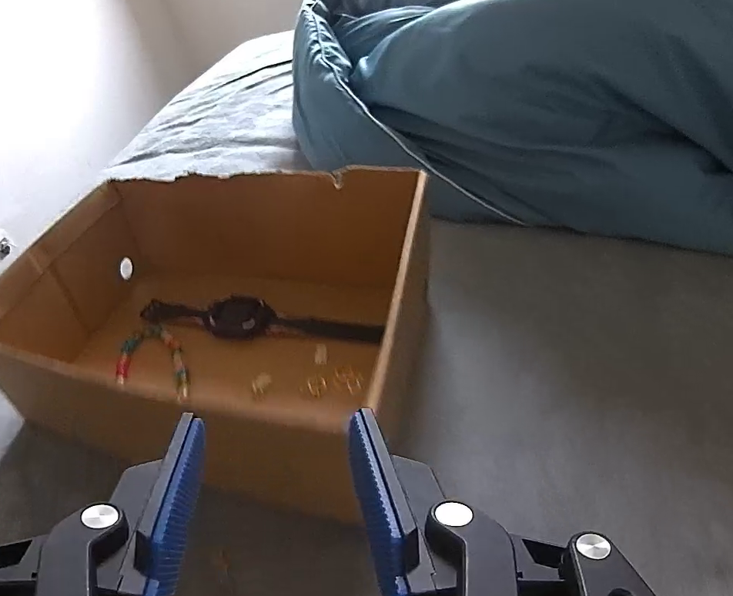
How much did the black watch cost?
Can't tell from the photo
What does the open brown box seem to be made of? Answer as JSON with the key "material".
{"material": "cardboard"}
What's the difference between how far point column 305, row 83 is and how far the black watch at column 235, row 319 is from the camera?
0.155 m
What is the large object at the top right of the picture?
A bunched-up blue duvet
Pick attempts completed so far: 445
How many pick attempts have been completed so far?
445 pick attempts
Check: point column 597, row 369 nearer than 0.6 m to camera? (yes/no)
Yes
